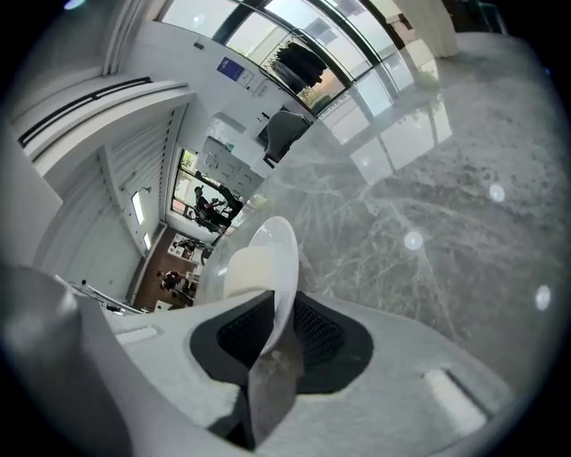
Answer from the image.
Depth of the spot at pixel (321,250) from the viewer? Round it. 5 inches, roughly.
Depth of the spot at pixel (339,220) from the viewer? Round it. 5 inches, roughly.
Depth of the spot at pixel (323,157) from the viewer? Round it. 7 inches, roughly.
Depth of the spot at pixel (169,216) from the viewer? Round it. 183 inches, roughly.
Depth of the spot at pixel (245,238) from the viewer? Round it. 11 inches, roughly.
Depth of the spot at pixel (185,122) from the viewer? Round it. 84 inches, roughly.
